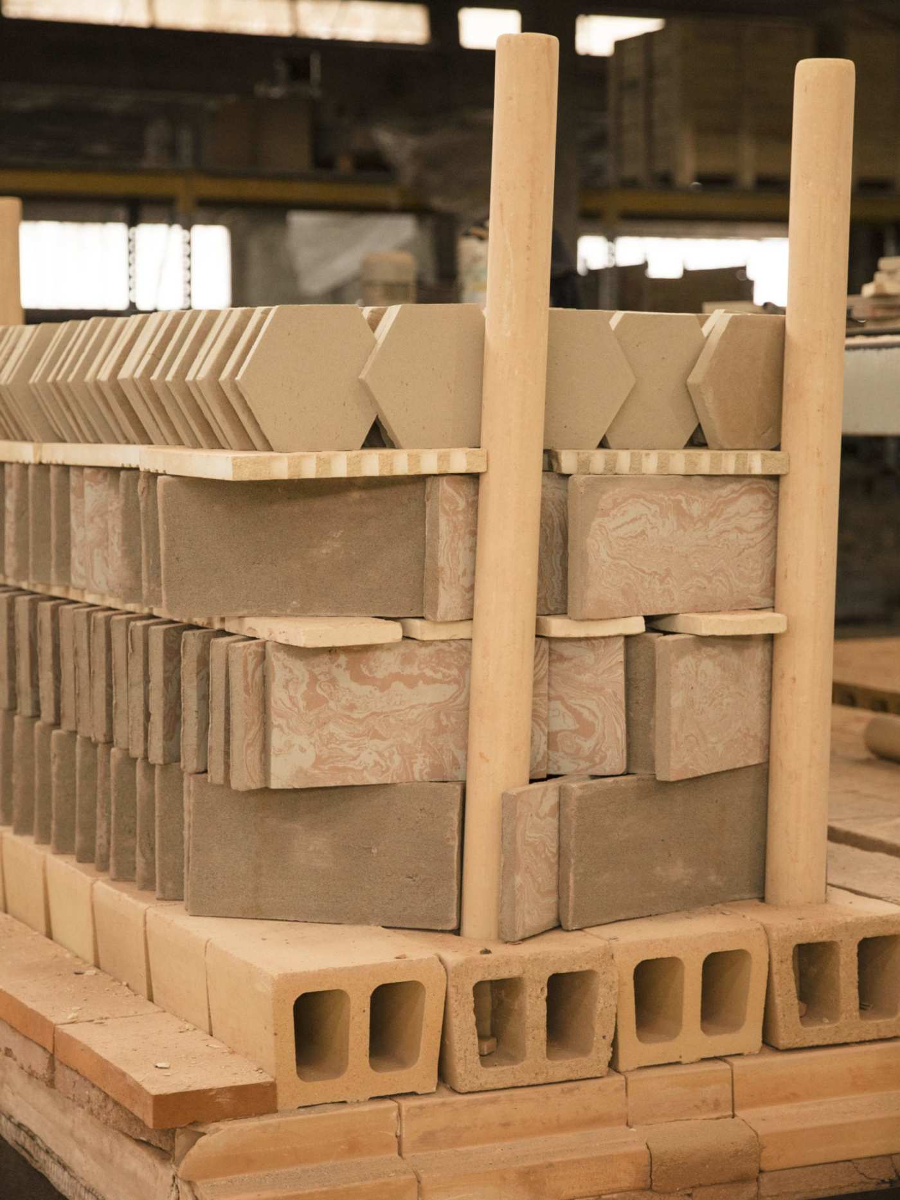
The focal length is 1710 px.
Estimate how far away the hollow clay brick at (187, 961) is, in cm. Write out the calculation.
Opposite edges: (184, 909), (176, 1017)
Actual size ≈ 24.8 cm
Apparent size = √((184 − 176)² + (1017 − 909)²) = 108 px
Distance = focal length × actual size / apparent size = 1710 × 24.8 / 108 = 392.7 cm
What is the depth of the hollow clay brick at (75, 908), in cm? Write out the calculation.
Opposite edges: (48, 854), (93, 964)
Actual size ≈ 31.5 cm
Apparent size = √((93 − 48)² + (964 − 854)²) = 119 px
Distance = focal length × actual size / apparent size = 1710 × 31.5 / 119 = 452.6 cm
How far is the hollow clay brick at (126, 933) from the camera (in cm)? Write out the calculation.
Opposite edges: (98, 881), (149, 999)
Actual size ≈ 31.8 cm
Apparent size = √((149 − 98)² + (999 − 881)²) = 129 px
Distance = focal length × actual size / apparent size = 1710 × 31.8 / 129 = 421.5 cm
